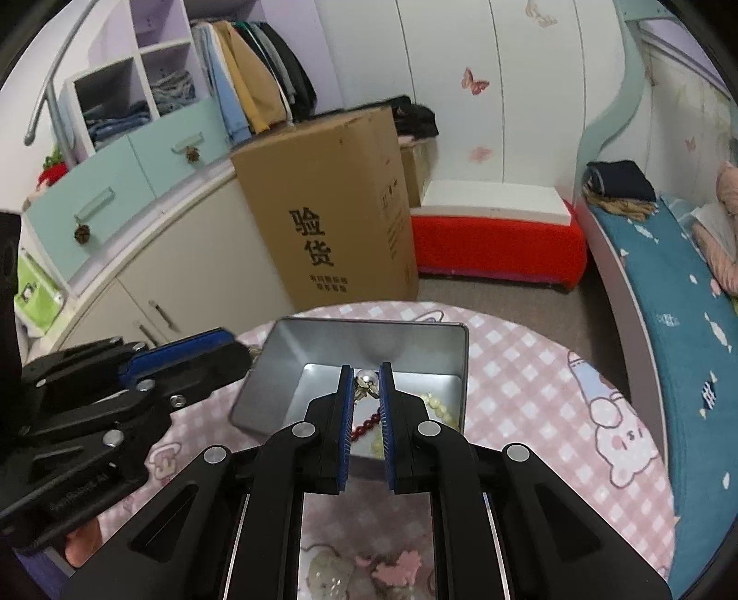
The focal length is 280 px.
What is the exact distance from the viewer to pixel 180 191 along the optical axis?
730 millimetres

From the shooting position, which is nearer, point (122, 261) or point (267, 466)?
point (267, 466)

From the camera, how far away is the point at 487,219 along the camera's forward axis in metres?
1.031

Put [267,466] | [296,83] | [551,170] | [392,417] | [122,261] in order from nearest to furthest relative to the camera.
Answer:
[267,466] < [392,417] < [122,261] < [296,83] < [551,170]

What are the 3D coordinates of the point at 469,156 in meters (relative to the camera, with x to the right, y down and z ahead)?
(0.508, -0.723, 1.164)

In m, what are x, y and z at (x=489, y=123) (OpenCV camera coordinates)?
(0.569, -0.836, 1.006)

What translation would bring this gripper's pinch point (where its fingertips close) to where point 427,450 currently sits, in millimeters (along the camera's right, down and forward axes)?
(17, 4, -57)

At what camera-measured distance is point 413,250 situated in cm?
115.6

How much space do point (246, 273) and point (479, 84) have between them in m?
1.254

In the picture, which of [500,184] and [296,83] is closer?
[296,83]

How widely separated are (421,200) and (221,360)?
116.0 cm

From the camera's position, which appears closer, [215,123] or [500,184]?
[215,123]

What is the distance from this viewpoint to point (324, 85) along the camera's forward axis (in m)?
1.034

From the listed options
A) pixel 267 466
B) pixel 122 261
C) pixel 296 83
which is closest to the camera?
pixel 267 466

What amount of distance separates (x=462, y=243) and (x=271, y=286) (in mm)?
794

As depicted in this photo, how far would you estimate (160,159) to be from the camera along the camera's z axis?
61.8 cm

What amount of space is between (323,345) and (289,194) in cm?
68.7

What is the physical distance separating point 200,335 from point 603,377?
0.299m

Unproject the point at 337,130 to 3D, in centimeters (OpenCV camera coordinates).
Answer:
(-6.4, -42.3, 58.9)

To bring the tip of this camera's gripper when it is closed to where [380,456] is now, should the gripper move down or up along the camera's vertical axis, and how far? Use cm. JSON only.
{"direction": "down", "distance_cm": 7.3}

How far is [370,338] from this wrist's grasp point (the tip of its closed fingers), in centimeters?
8.3

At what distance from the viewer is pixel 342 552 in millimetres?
142

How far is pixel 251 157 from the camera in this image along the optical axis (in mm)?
719

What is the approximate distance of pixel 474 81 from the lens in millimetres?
882

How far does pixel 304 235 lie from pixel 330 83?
828 mm

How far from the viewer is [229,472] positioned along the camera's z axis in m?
0.062

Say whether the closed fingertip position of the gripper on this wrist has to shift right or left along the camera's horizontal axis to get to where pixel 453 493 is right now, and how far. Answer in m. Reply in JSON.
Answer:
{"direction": "right", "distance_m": 0.020}
